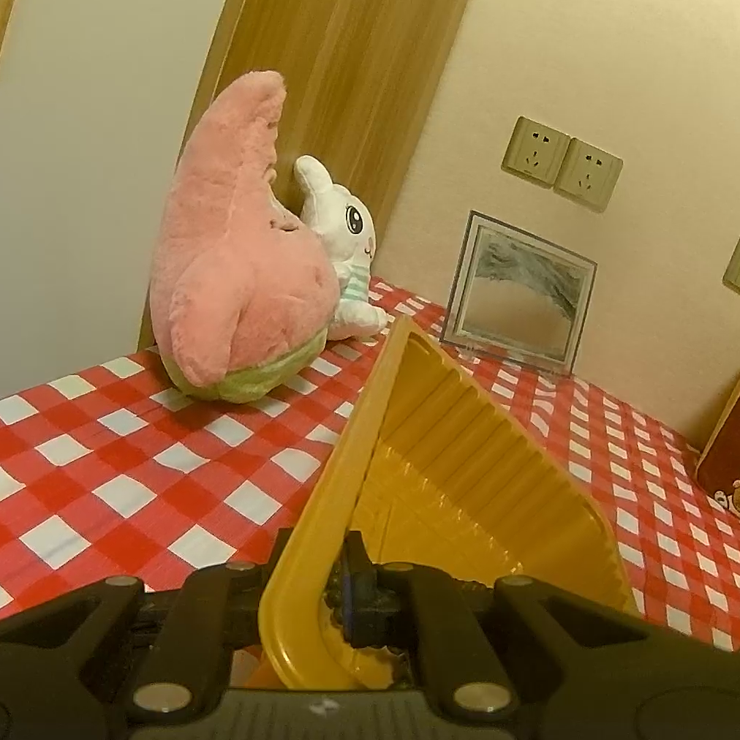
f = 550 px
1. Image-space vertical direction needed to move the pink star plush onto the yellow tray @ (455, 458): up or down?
down
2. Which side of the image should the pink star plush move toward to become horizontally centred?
right
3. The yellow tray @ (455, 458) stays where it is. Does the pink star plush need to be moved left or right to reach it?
right
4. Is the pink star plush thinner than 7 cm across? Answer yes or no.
no
